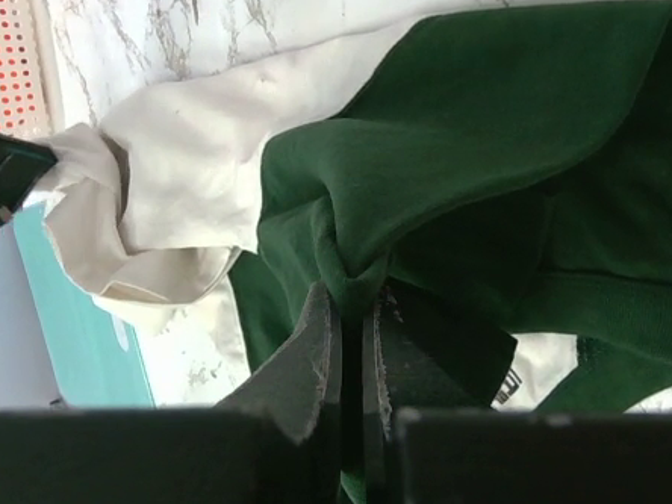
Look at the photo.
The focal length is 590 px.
I'm wondering how far pixel <656, 291> is from the green shirt @ <365, 297>.

Roughly 12.4 centimeters

What's the depth of pixel <203, 388> in this frame?

Roughly 49.4 centimeters

What's the spatial distance between pixel <495, 43> and pixel <277, 308>?

Roughly 21.7 centimeters

How far do you reckon pixel <380, 118> is from pixel <595, 242>?

Roughly 10.6 centimeters

Work out how far pixel <203, 388> is from pixel <503, 5>.

Roughly 38.3 centimeters

Could you estimate how far pixel <380, 118> is from the camera?

Roughly 25.9 centimeters

Depth reading at the green shirt @ <365, 297>?

Roughly 12.8 centimeters

What's the depth to pixel <656, 291>?

Roughly 19.7 centimeters

